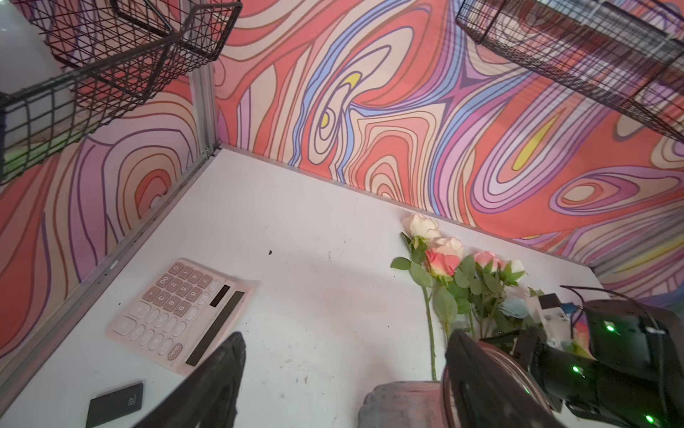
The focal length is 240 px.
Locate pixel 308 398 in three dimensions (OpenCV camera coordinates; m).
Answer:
(-0.049, 0.241, 0.327)

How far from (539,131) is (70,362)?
868mm

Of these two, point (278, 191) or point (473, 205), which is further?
point (473, 205)

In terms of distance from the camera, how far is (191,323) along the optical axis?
32.1 centimetres

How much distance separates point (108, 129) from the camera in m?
0.351

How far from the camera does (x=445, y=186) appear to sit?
64.7cm

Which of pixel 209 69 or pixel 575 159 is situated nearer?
pixel 209 69

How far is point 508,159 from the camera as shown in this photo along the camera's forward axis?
0.583 m

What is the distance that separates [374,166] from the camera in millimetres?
630

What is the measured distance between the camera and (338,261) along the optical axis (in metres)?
0.482

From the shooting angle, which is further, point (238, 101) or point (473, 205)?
point (473, 205)

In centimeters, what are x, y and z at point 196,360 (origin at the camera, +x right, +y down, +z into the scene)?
(-18.3, 17.2, 29.4)

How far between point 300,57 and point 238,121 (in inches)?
8.53

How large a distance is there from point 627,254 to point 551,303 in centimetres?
57.9

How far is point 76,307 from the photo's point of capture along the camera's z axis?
0.336 metres

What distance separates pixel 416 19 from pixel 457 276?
47.8 centimetres

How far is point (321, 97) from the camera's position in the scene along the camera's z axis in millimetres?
535
